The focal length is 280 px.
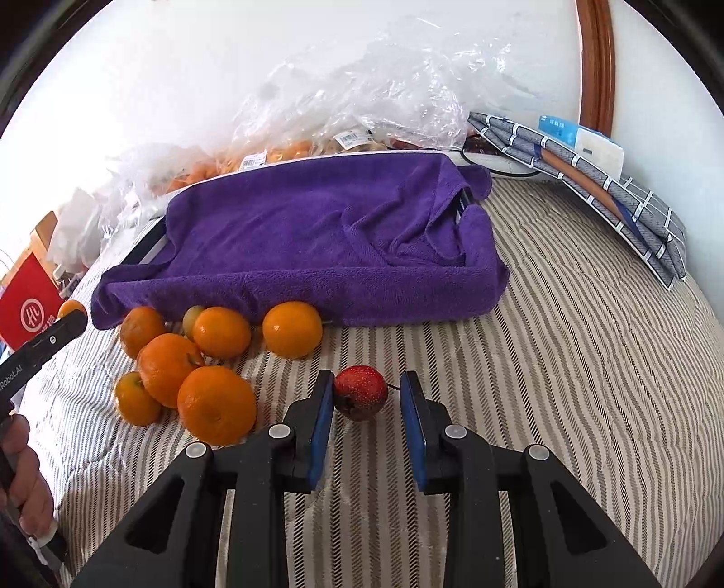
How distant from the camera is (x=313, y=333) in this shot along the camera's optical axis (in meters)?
0.14

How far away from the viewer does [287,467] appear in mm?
67

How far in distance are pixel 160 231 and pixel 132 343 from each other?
0.18 metres

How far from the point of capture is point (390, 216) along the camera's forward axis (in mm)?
231

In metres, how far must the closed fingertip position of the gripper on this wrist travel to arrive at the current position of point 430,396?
0.03

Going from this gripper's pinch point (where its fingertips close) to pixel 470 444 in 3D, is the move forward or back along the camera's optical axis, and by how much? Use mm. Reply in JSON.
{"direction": "back", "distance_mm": 59}

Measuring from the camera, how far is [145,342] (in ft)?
0.48

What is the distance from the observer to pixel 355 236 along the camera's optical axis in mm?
209

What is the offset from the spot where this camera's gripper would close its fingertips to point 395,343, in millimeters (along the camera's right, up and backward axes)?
(14, 16, -26)

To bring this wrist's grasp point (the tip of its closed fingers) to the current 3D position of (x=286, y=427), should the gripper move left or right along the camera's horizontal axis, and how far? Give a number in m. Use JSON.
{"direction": "left", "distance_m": 0.027}

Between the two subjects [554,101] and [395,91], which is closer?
[395,91]

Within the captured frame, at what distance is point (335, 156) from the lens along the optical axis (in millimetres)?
286

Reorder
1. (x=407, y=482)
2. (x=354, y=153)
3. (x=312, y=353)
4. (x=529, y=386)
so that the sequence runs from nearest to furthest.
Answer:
(x=407, y=482) < (x=529, y=386) < (x=312, y=353) < (x=354, y=153)

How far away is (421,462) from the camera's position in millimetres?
71

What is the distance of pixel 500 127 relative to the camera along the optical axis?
0.27 metres

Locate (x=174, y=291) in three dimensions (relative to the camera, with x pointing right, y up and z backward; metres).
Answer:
(-0.136, 0.011, -0.162)

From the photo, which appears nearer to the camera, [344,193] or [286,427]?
[286,427]

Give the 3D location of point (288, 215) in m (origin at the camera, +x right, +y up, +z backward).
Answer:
(-0.079, 0.091, -0.257)

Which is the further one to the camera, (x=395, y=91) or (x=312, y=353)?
(x=395, y=91)

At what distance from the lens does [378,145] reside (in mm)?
342

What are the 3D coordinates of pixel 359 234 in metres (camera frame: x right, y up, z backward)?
(-0.006, 0.056, -0.209)

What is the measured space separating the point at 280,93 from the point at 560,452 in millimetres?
547

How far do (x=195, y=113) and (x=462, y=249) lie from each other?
1.776 feet

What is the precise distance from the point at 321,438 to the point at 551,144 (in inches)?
13.31

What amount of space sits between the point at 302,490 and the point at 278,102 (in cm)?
50.3

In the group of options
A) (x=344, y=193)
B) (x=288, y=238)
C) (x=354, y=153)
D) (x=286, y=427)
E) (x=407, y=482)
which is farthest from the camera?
(x=354, y=153)
